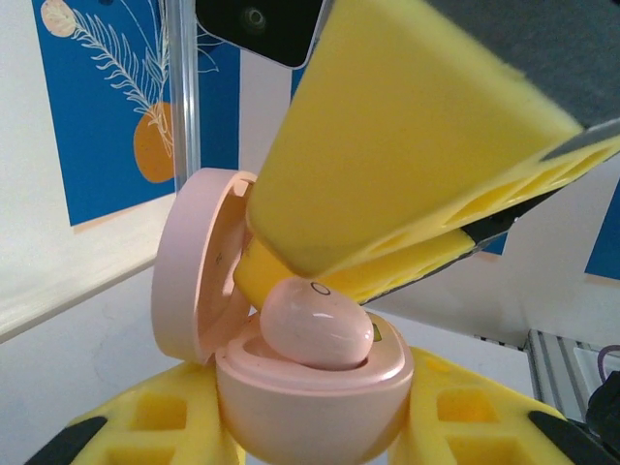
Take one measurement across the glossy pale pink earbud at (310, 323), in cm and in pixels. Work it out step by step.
Real span ≈ 2.1 cm
Edges: (265, 303), (368, 351)
Span in the image = √((368 − 265)² + (351 − 303)²) = 114 px
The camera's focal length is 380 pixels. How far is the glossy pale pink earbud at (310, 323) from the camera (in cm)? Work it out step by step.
Depth = focal length × real span ÷ span in the image = 380 × 2.1 ÷ 114 = 7.0 cm
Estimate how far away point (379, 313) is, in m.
0.688
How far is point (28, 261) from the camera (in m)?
0.570
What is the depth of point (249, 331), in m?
0.075
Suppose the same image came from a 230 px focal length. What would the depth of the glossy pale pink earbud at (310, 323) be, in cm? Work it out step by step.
Depth = focal length × real span ÷ span in the image = 230 × 2.1 ÷ 114 = 4.2 cm
